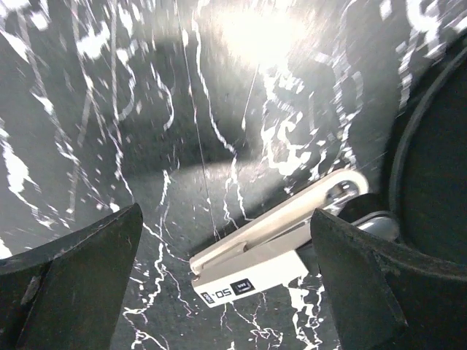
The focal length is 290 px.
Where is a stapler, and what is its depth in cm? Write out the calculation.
Pixel: (257, 259)
Edges: (266, 212), (304, 274)
Apparent size = √((304 - 266)² + (274 - 212)²) = 73 px
True size ≈ 5.3 cm
Distance = focal length × true size / apparent size = 290 × 5.3 / 73 = 21.1 cm
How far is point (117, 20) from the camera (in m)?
0.17
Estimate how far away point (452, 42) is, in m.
0.19
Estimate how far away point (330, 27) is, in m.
0.18
